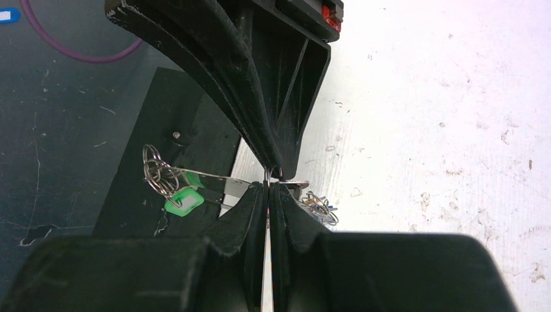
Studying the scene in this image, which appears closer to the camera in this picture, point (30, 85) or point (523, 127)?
point (523, 127)

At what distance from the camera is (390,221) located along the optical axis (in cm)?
31.7

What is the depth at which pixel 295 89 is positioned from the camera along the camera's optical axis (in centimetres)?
16.2

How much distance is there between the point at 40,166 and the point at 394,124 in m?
0.437

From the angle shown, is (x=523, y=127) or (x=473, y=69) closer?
(x=523, y=127)

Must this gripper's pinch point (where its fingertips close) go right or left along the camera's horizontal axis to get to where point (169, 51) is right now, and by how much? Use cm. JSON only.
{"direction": "left", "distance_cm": 4.5}

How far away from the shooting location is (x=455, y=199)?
0.323m

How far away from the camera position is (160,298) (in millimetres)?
30

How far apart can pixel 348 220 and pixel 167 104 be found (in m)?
0.262

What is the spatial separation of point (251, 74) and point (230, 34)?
0.066ft

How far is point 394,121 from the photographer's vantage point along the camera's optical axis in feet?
1.153

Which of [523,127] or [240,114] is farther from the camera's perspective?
[523,127]

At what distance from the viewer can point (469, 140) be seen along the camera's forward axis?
13.52 inches

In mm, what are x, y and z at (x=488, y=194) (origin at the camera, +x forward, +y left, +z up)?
(324, -251, -45)

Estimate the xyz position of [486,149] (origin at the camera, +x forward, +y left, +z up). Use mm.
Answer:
(340, -260, 8)

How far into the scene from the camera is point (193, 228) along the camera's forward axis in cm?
31.7

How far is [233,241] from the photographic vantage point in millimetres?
75

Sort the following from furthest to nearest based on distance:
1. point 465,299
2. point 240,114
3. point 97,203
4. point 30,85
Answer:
point 30,85 > point 97,203 > point 240,114 > point 465,299

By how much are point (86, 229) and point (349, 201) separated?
0.987ft

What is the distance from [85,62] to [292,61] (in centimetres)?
36.4

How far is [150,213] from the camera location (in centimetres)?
32.0

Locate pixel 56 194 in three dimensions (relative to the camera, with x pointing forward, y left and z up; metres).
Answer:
(0.329, 0.257, -0.045)

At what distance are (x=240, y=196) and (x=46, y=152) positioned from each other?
25.1 centimetres

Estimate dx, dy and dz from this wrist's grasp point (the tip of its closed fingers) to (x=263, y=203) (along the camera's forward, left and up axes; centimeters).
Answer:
(-2.7, 0.1, -0.3)

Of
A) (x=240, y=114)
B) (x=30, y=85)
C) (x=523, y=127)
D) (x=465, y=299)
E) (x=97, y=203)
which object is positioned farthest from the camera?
(x=30, y=85)

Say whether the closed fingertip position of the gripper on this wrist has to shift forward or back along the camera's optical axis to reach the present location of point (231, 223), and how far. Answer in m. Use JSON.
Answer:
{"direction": "back", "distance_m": 0.059}

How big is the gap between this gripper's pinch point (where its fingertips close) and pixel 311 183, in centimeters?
18.8
